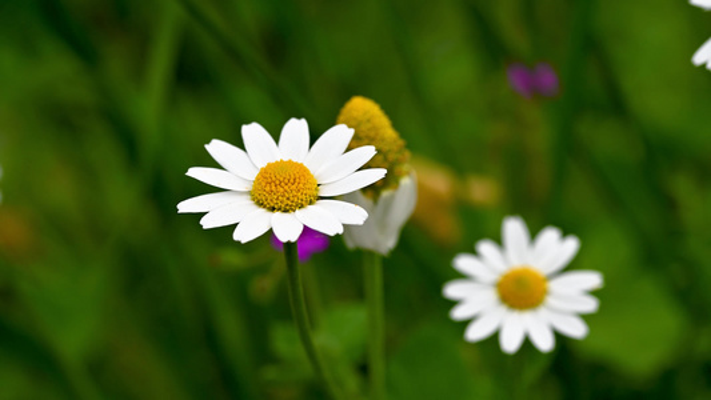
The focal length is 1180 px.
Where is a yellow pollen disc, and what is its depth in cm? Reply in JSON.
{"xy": [378, 138], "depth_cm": 13.9}
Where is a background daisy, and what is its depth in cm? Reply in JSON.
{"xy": [523, 288], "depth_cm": 16.2}
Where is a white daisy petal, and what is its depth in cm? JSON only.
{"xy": [210, 202], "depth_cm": 12.8}
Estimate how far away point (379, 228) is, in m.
0.143
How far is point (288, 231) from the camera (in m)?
0.122
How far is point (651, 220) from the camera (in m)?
0.215
